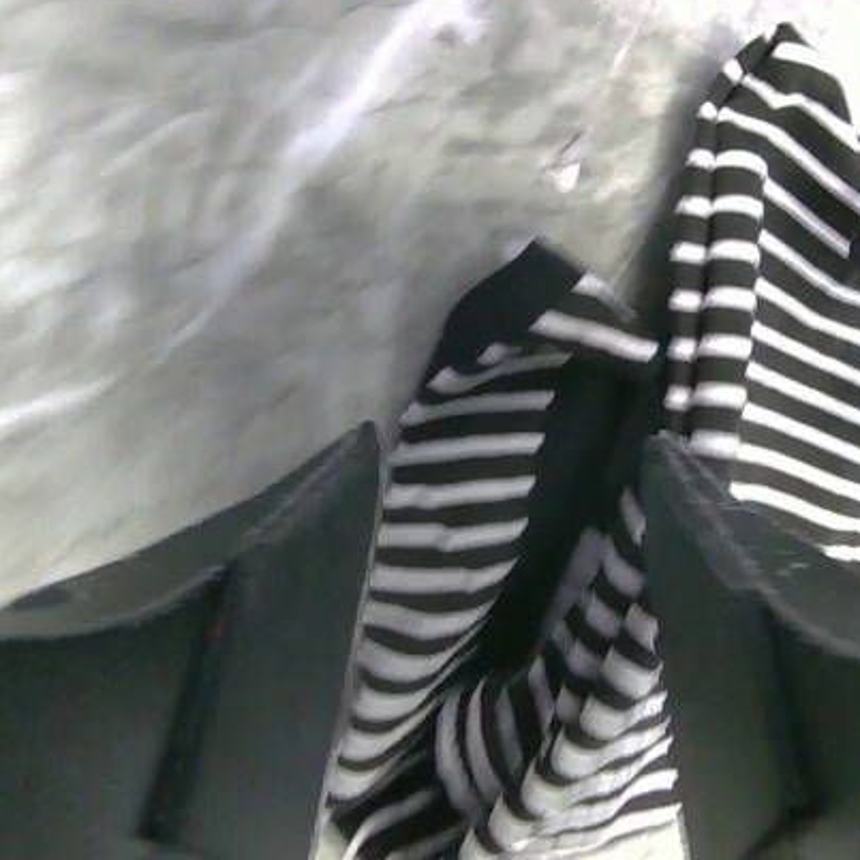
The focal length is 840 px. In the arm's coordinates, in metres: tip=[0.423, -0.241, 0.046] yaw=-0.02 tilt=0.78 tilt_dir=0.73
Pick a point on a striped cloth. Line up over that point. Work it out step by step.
Striped cloth: pixel (510, 726)
Going straight down, the gripper lands at: (445, 405)
Offset right in the picture ≈ 0.002 m
Offset up in the picture ≈ -0.071 m
Picture right, in the arm's axes = (cos(yaw), sin(yaw)) = (cos(-0.02), sin(-0.02)) = (1.000, -0.020)
Picture up, in the arm's axes = (-sin(yaw), cos(yaw)) = (0.020, 1.000)
Move = offset right × picture right + offset up × picture up = 0.002 × (1.000, -0.020) + (-0.071) × (0.020, 1.000) = (0.001, -0.071) m
Target = tip + move = (0.423, -0.241) + (0.001, -0.071) = (0.424, -0.312) m
Length of the move = √(0.001² + (-0.071)²) = 0.071 m
Already lined up (within 0.02 m)? 0.071 ≥ 0.02, so no
